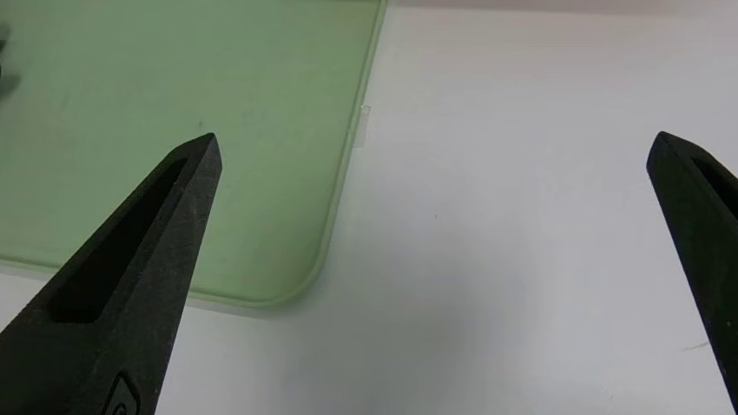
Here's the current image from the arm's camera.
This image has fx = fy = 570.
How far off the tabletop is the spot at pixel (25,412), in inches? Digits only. 9.5
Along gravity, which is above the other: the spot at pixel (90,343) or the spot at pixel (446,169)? spot at pixel (90,343)
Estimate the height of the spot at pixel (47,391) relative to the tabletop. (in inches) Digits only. 9.4
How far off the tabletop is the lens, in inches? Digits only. 11.7
